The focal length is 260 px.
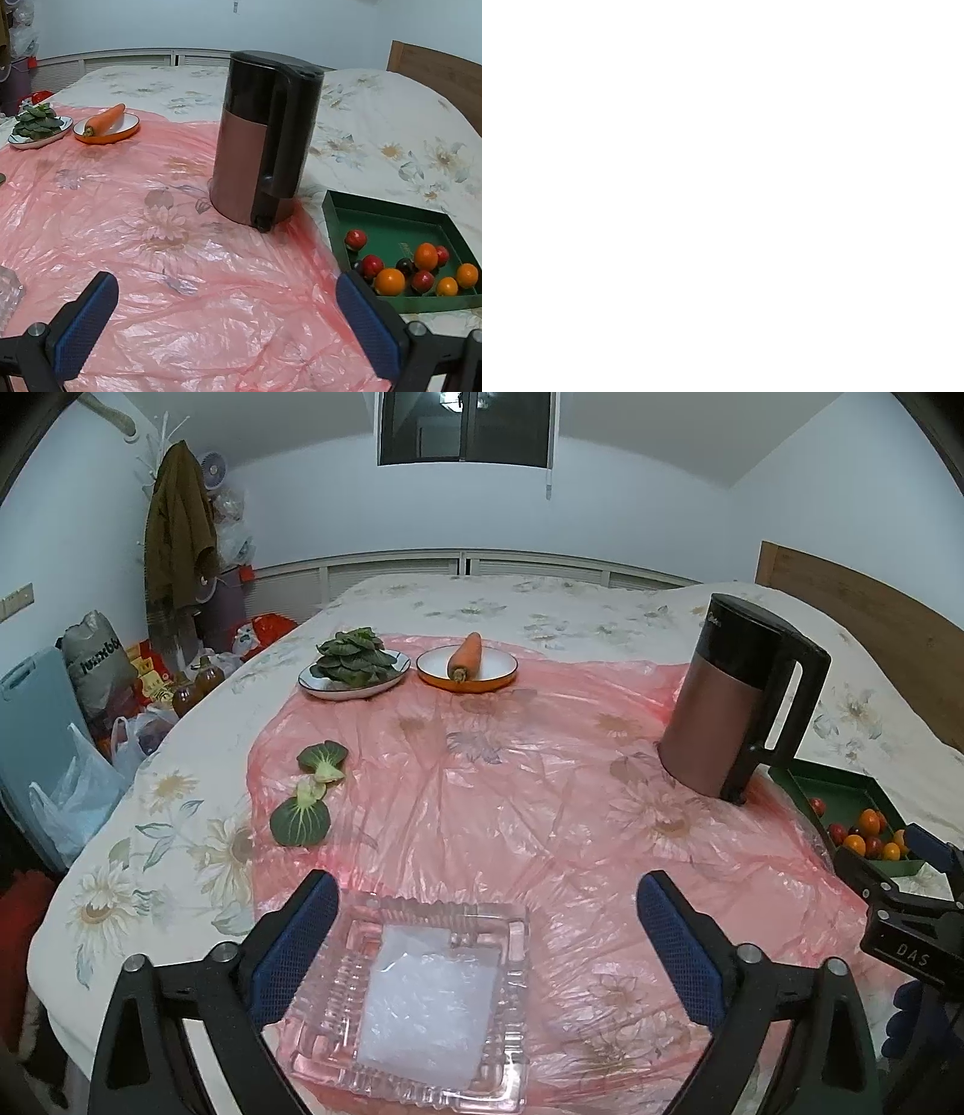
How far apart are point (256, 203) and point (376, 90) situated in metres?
0.859

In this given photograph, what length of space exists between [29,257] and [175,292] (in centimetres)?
20.4

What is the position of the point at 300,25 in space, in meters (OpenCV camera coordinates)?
(0.491, -1.339, 1.697)

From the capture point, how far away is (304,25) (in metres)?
1.699

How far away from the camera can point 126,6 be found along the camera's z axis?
1.475m

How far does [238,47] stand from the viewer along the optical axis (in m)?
1.799

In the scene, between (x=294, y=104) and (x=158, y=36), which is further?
(x=158, y=36)

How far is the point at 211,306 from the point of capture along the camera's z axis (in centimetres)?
23.7

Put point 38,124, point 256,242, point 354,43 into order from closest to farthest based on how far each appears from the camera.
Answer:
point 256,242 < point 38,124 < point 354,43

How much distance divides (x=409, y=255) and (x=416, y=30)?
1763mm

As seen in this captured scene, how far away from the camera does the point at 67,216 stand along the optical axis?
0.318m

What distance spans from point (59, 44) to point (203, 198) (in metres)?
2.207

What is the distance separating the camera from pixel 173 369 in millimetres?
176

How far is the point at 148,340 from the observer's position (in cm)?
19.3

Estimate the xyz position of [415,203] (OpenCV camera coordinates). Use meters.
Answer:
(0.385, 0.017, 0.479)

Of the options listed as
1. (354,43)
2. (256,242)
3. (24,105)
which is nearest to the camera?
(256,242)

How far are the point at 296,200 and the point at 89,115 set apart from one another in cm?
60.0

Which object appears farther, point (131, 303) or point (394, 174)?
point (394, 174)

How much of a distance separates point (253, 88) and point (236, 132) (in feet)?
0.214

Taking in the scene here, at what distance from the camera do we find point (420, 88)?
844mm

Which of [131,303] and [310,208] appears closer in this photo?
[131,303]

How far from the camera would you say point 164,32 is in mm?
1660

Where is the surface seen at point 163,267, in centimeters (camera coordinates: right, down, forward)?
(-8.7, 8.1, 27.8)
